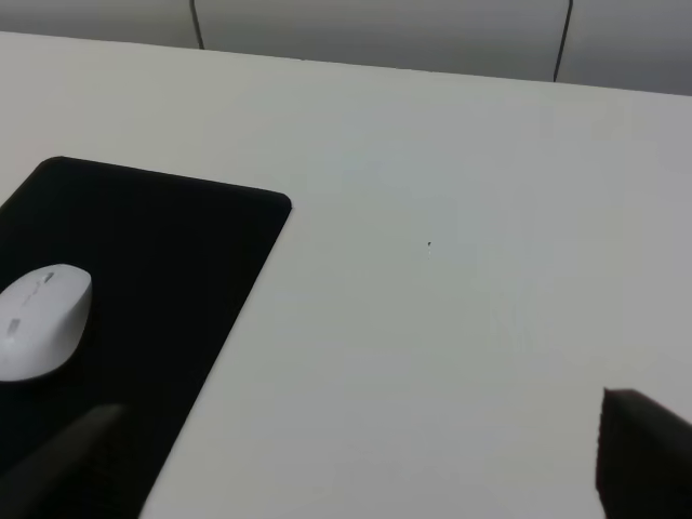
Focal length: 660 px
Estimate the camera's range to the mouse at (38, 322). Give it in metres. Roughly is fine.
0.43
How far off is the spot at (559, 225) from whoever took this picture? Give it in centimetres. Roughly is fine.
51
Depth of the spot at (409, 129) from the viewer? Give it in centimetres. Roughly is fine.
60
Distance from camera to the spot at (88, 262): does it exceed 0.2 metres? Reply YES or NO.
YES
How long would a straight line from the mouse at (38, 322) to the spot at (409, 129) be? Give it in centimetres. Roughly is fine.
34
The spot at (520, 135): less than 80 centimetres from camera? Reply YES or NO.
YES
